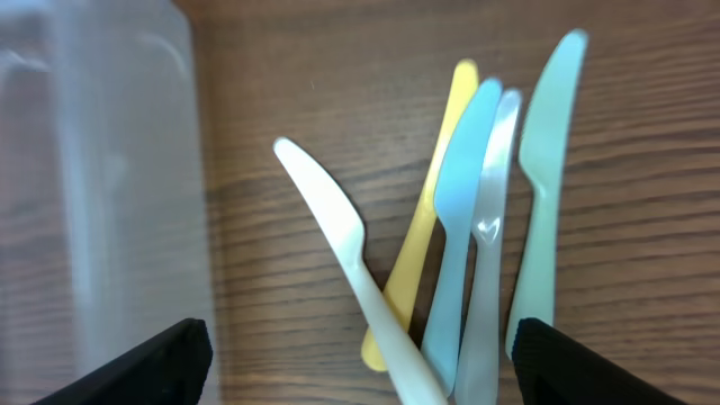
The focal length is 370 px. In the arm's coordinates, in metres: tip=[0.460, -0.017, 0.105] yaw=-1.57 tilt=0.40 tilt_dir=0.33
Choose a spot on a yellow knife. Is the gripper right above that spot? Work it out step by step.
Yellow knife: at (403, 281)
Spot straight below the gripper: (384, 254)
Gap right in the image ≈ 0.011 m
Gap up in the image ≈ -0.014 m
Image right, in the arm's axes = (cos(yaw), sin(yaw)) = (cos(-1.57), sin(-1.57)) = (0.001, -1.000)
Image up, in the arm's axes = (-sin(yaw), cos(yaw)) = (1.000, 0.001)
Move = gap right × image right + gap up × image up = 0.011 × (0.001, -1.000) + (-0.014) × (1.000, 0.001) = (-0.014, -0.011) m
Target = tip + move = (0.460, -0.017) + (-0.014, -0.011) = (0.446, -0.028) m
Distance to move = √((-0.014)² + (-0.011)²) = 0.018 m
Lined up (within 0.02 m)? 0.018 < 0.02, so yes
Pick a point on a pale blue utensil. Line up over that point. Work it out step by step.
Pale blue utensil: at (456, 190)
Spot straight below the gripper: (384, 254)
Gap right in the image ≈ 0.038 m
Gap up in the image ≈ 0.037 m
Image right, in the arm's axes = (cos(yaw), sin(yaw)) = (cos(-1.57), sin(-1.57)) = (0.001, -1.000)
Image up, in the arm's axes = (-sin(yaw), cos(yaw)) = (1.000, 0.001)
Move = gap right × image right + gap up × image up = 0.038 × (0.001, -1.000) + 0.037 × (1.000, 0.001) = (0.037, -0.038) m
Target = tip + move = (0.460, -0.017) + (0.037, -0.038) = (0.497, -0.055) m
Distance to move = √(0.037² + (-0.038)²) = 0.053 m
Already lined up (within 0.02 m)? 0.053 ≥ 0.02, so no
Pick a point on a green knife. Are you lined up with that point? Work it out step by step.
Green knife: at (543, 144)
Spot straight below the gripper: (384, 254)
Gap right in the image ≈ 0.083 m
Gap up in the image ≈ 0.061 m
Image right, in the arm's axes = (cos(yaw), sin(yaw)) = (cos(-1.57), sin(-1.57)) = (0.001, -1.000)
Image up, in the arm's axes = (-sin(yaw), cos(yaw)) = (1.000, 0.001)
Move = gap right × image right + gap up × image up = 0.083 × (0.001, -1.000) + 0.061 × (1.000, 0.001) = (0.061, -0.083) m
Target = tip + move = (0.460, -0.017) + (0.061, -0.083) = (0.521, -0.100) m
Distance to move = √(0.061² + (-0.083)²) = 0.103 m
Lined up (within 0.02 m)? 0.103 ≥ 0.02, so no
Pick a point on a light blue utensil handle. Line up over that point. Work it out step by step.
Light blue utensil handle: at (441, 341)
Spot straight below the gripper: (384, 254)
Gap right in the image ≈ 0.032 m
Gap up in the image ≈ -0.046 m
Image right, in the arm's axes = (cos(yaw), sin(yaw)) = (cos(-1.57), sin(-1.57)) = (0.001, -1.000)
Image up, in the arm's axes = (-sin(yaw), cos(yaw)) = (1.000, 0.001)
Move = gap right × image right + gap up × image up = 0.032 × (0.001, -1.000) + (-0.046) × (1.000, 0.001) = (-0.046, -0.032) m
Target = tip + move = (0.460, -0.017) + (-0.046, -0.032) = (0.414, -0.049) m
Distance to move = √((-0.046)² + (-0.032)²) = 0.056 m
Already lined up (within 0.02 m)? 0.056 ≥ 0.02, so no
